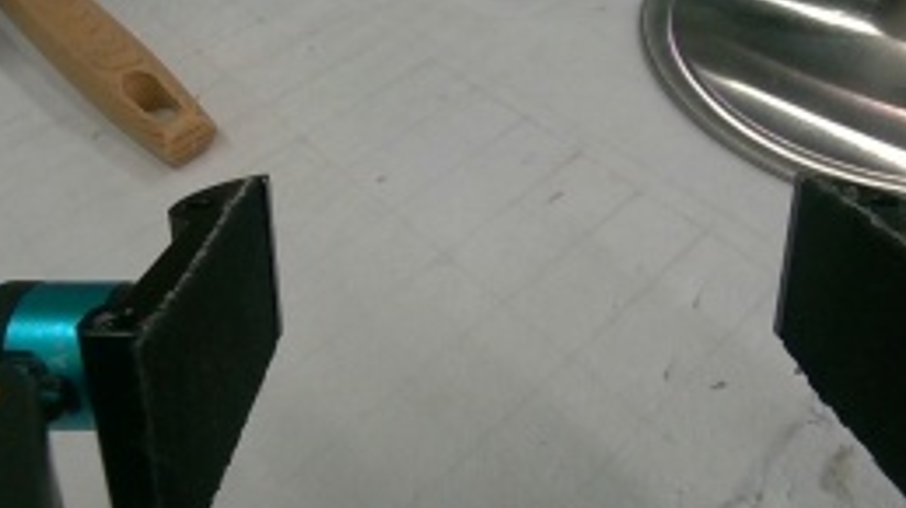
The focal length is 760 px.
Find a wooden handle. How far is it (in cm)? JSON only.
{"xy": [82, 40], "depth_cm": 21.8}
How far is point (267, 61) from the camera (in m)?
0.235
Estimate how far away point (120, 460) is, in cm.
6.7
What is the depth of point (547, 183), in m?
0.190
